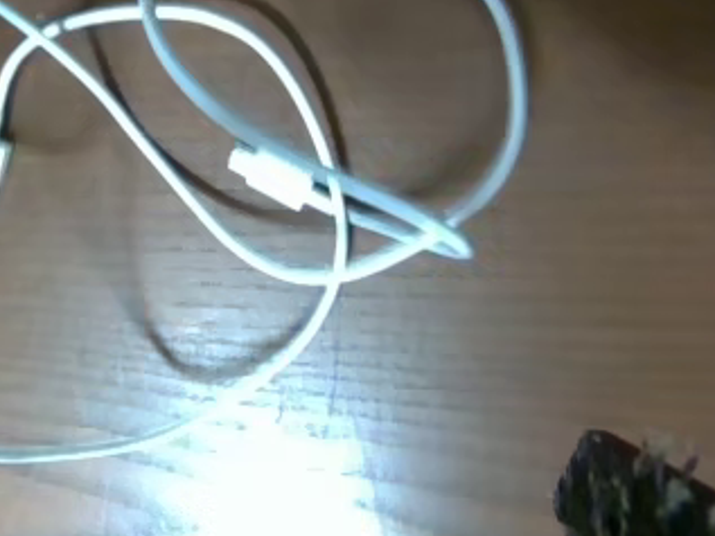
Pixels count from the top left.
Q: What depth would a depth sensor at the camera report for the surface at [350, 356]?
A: 8.3 inches.
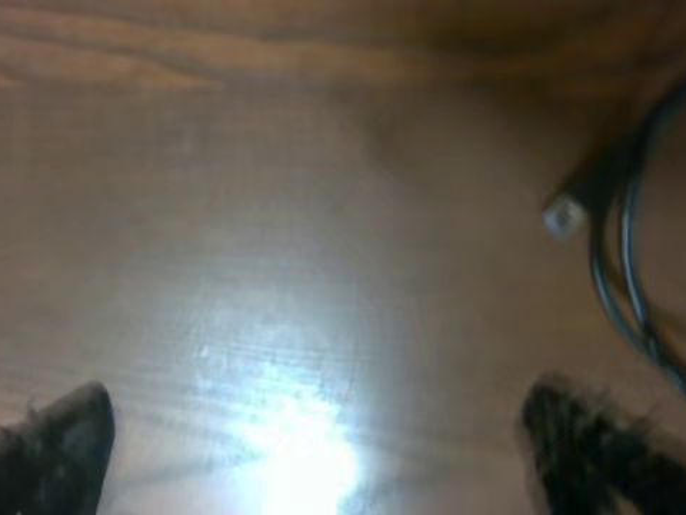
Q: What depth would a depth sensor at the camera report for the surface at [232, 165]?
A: 8.6 inches.
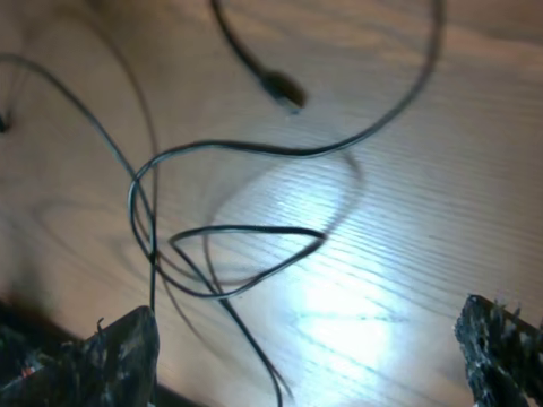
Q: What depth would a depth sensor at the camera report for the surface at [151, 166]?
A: 13.2 inches.
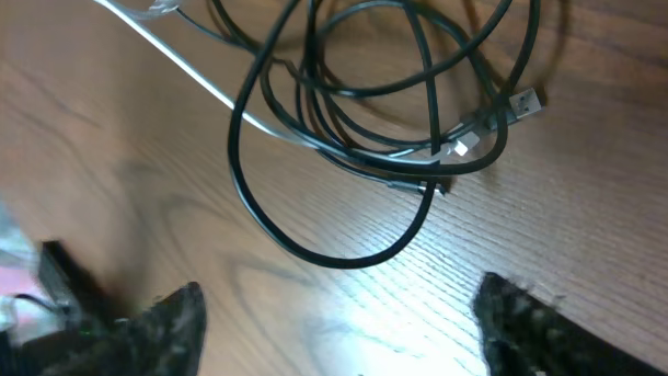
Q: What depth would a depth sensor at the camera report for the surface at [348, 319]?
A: 9.9 inches.
